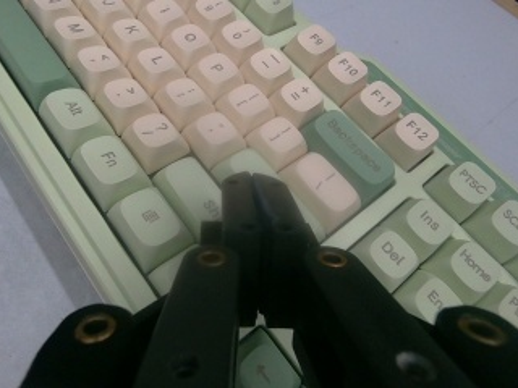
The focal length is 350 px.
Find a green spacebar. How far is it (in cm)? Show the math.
Location: (38, 71)
Edges: (0, 57), (38, 30)
Apparent size = √((38 - 0)² + (57 - 30)²) = 47 px
Real size ≈ 1.7 cm
Depth = focal length · real size / apparent size = 350 · 1.7 / 47 = 12.7 cm
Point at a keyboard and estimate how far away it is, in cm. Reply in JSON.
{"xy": [152, 96], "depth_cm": 13.2}
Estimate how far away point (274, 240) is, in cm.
7.5
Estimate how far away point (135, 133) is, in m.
0.116
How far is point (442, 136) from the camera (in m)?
0.148
